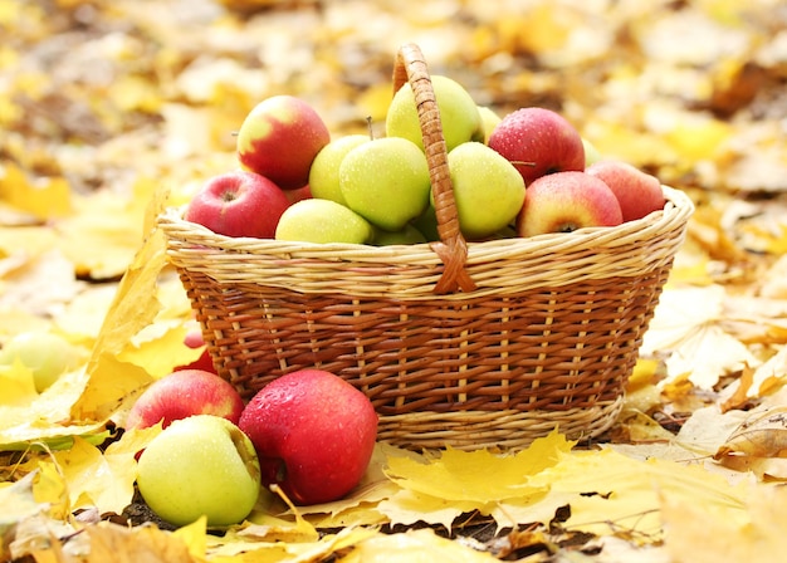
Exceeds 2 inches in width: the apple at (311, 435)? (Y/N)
Y
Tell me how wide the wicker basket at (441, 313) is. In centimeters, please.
29.3 centimeters
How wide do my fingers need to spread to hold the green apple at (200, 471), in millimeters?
73 millimeters
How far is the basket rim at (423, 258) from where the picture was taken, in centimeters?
86.1 centimeters
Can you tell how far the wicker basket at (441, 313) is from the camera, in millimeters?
880 millimeters
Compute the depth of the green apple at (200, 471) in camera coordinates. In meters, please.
0.823 meters
